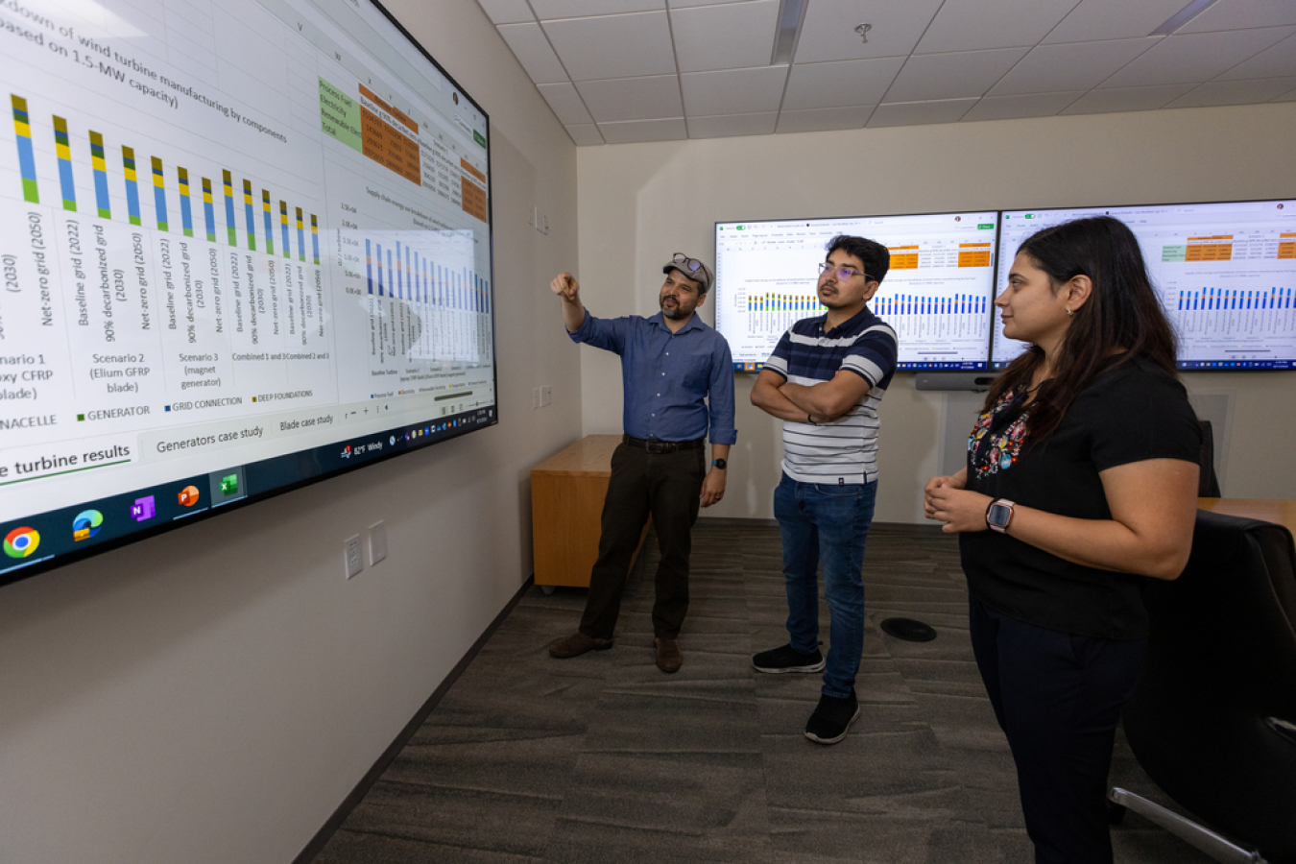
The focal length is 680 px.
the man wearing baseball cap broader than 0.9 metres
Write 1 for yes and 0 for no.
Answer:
0
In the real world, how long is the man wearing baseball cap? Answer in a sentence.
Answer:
The true length of the man wearing baseball cap, not its pixel size, is 1.67 metres.
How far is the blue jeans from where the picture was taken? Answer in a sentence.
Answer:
The depth at the blue jeans is 2.29 metres.
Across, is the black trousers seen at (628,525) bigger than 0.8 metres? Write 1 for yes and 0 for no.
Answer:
0
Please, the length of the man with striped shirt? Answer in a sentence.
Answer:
The object referred to as the man with striped shirt is roughly 1.72 metres long.
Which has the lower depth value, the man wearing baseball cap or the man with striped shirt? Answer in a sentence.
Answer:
The man wearing baseball cap and the man with striped shirt differ in depth, and the closer of them is the man with striped shirt.
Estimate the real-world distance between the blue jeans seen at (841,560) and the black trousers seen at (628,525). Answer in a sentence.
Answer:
The distance of the blue jeans seen at (841,560) from the black trousers seen at (628,525) is about 0.88 metres.
